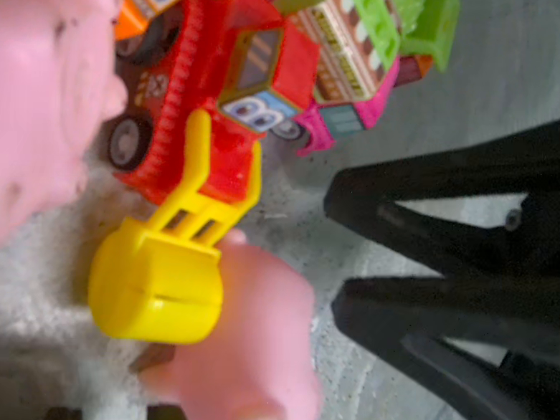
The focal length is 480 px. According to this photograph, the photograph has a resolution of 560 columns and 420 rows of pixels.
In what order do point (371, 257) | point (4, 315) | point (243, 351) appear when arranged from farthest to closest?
point (371, 257)
point (243, 351)
point (4, 315)

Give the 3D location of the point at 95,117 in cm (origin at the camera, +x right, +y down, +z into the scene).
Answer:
(-2.7, -1.3, 6.7)

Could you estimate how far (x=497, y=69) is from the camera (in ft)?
1.092

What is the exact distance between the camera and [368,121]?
0.443 ft

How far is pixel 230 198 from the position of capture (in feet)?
0.322

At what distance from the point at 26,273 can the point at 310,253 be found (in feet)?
0.341

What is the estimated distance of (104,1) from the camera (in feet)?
0.202

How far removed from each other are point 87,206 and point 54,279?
15 mm

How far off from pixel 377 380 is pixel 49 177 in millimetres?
191

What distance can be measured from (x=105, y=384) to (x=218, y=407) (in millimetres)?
25

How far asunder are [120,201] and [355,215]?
0.273 feet

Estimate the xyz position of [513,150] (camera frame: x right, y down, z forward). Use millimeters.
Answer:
(60, -17, 161)

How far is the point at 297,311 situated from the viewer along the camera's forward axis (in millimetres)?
119

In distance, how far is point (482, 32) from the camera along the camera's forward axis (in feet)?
0.999

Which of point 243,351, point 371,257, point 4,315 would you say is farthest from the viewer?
point 371,257

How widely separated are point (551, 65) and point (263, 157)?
37.0 cm

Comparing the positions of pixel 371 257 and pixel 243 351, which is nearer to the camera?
pixel 243 351

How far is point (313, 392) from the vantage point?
123 millimetres

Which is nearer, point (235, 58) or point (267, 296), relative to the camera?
point (235, 58)

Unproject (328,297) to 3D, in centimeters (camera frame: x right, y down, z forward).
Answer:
(1.4, 2.8, 18.5)

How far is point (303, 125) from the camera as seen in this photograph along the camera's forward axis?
0.138 meters

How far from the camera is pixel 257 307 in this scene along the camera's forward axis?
0.111 m
